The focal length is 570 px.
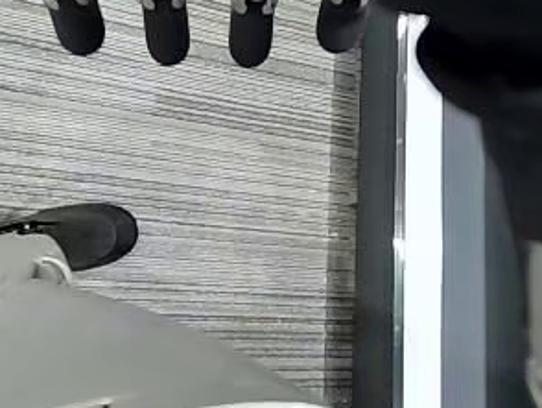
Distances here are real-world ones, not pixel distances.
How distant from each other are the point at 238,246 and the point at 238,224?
26 millimetres

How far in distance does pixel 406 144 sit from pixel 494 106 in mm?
567

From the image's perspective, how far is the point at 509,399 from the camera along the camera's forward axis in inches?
24.36

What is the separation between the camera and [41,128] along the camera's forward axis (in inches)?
23.13

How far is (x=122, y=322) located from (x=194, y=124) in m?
0.529

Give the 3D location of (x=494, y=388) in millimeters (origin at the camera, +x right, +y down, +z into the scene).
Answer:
(228, 188, 611)

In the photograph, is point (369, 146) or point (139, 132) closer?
point (139, 132)

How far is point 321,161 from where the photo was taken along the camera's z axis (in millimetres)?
728

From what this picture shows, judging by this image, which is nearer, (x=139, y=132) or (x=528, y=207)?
(x=528, y=207)

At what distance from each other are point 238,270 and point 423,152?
244mm

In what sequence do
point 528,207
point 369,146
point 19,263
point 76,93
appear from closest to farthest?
point 528,207, point 19,263, point 76,93, point 369,146

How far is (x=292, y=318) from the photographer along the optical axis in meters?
0.695

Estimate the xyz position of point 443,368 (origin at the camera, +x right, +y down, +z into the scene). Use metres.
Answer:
(0.168, 0.160, 0.580)

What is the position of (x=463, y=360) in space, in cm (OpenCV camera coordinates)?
(19.1, 15.6, 59.2)

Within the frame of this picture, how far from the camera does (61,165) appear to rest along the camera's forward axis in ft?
1.946

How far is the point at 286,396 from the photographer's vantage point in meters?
0.094

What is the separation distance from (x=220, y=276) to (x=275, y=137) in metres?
0.181

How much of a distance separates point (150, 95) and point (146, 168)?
8.4 cm

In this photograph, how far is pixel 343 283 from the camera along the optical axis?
2.395 feet

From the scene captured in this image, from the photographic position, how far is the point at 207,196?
0.658 meters

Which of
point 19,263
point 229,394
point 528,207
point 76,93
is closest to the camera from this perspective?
point 528,207

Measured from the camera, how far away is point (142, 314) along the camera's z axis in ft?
0.511
